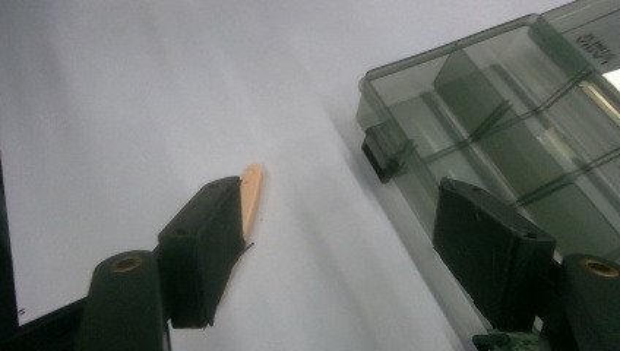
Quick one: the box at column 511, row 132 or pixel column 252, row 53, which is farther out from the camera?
Pixel column 252, row 53.
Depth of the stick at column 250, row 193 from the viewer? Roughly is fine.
18 cm.
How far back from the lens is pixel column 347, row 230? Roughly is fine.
18 cm.
